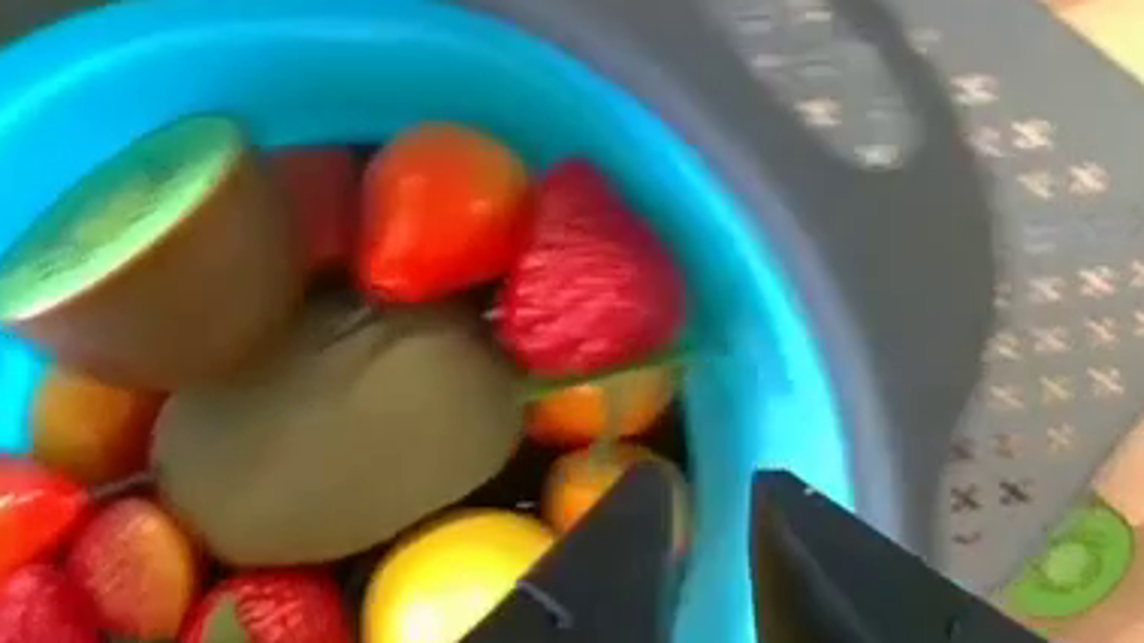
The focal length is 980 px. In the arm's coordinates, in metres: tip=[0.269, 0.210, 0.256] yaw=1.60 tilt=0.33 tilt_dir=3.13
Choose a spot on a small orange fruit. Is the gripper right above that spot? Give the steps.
Small orange fruit: at (617, 406)
Going straight down, the gripper lands at: (665, 445)
Offset right in the image ≈ -0.010 m
Offset up in the image ≈ 0.008 m
Image right, in the arm's axes = (cos(yaw), sin(yaw)) = (cos(1.60), sin(1.60)) = (-0.029, 1.000)
Image up, in the arm's axes = (-sin(yaw), cos(yaw)) = (-1.000, -0.029)
Move = offset right · image right + offset up · image up = -0.010 · (-0.029, 1.000) + 0.008 · (-1.000, -0.029) = (-0.008, -0.010) m
Goal = tip + move = (0.269, 0.210) + (-0.008, -0.010) = (0.261, 0.200) m
Length of the move = √((-0.008)² + (-0.010)²) = 0.013 m
Lined up (within 0.02 m)? 0.013 < 0.02, so yes
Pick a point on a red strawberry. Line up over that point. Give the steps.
Red strawberry: at (590, 315)
Going straight down, the gripper lands at: (665, 445)
Offset right in the image ≈ -0.015 m
Offset up in the image ≈ 0.025 m
Image right, in the arm's axes = (cos(yaw), sin(yaw)) = (cos(1.60), sin(1.60)) = (-0.029, 1.000)
Image up, in the arm's axes = (-sin(yaw), cos(yaw)) = (-1.000, -0.029)
Move = offset right · image right + offset up · image up = -0.015 · (-0.029, 1.000) + 0.025 · (-1.000, -0.029) = (-0.025, -0.016) m
Goal = tip + move = (0.269, 0.210) + (-0.025, -0.016) = (0.244, 0.194) m
Length of the move = √((-0.025)² + (-0.016)²) = 0.030 m
Lined up already (within 0.02 m)? 0.030 ≥ 0.02, so no
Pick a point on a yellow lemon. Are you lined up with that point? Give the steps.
Yellow lemon: at (463, 559)
Going straight down, the gripper lands at: (665, 445)
Offset right in the image ≈ -0.039 m
Offset up in the image ≈ -0.018 m
Image right, in the arm's axes = (cos(yaw), sin(yaw)) = (cos(1.60), sin(1.60)) = (-0.029, 1.000)
Image up, in the arm's axes = (-sin(yaw), cos(yaw)) = (-1.000, -0.029)
Move = offset right · image right + offset up · image up = -0.039 · (-0.029, 1.000) + (-0.018) · (-1.000, -0.029) = (0.019, -0.038) m
Goal = tip + move = (0.269, 0.210) + (0.019, -0.038) = (0.288, 0.172) m
Length of the move = √(0.019² + (-0.038)²) = 0.042 m
Lined up (within 0.02 m)? 0.042 ≥ 0.02, so no
